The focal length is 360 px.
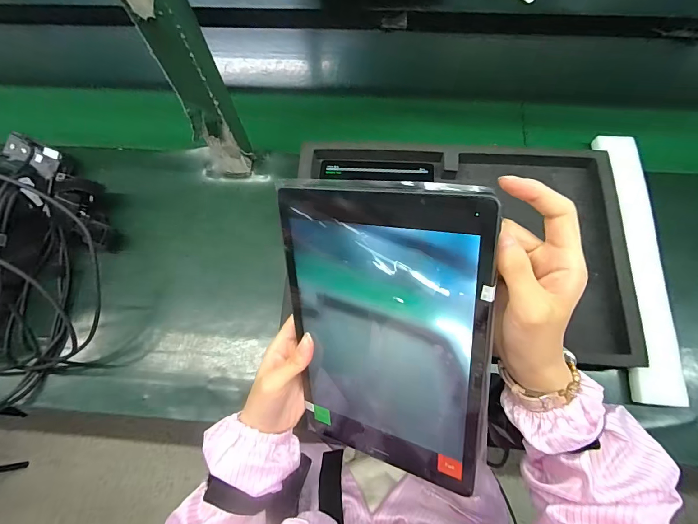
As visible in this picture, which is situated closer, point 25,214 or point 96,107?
point 25,214

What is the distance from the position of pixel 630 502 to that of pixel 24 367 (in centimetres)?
66.7

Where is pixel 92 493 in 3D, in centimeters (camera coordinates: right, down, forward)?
(-72.8, 65.7, 101.5)

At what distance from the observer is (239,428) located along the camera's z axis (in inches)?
13.58

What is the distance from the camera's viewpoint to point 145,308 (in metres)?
0.488

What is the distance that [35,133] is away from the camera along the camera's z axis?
2.394 feet

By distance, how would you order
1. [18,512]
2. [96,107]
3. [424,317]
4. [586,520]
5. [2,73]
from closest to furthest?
[424,317] < [586,520] < [96,107] < [18,512] < [2,73]

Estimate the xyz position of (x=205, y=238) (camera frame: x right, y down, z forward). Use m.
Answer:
(-0.204, -0.033, 0.507)

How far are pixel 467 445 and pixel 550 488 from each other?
0.327 ft

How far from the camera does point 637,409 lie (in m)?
0.440

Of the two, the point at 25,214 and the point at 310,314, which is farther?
the point at 25,214

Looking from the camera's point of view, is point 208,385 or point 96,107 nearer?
point 208,385

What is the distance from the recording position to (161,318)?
484mm

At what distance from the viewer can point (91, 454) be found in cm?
104.6

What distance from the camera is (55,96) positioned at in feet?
2.378

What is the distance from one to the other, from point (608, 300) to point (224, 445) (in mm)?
476

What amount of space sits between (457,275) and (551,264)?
0.058m

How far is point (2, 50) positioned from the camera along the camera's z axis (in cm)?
131.0

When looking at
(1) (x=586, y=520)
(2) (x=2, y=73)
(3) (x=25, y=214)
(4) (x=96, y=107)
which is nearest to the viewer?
(1) (x=586, y=520)

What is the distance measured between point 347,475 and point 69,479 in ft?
3.337

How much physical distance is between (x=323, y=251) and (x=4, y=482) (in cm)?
138.3

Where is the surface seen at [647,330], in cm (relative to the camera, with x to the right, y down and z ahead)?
(35.1, 8.1, 42.2)

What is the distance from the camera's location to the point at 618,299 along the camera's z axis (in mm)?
437
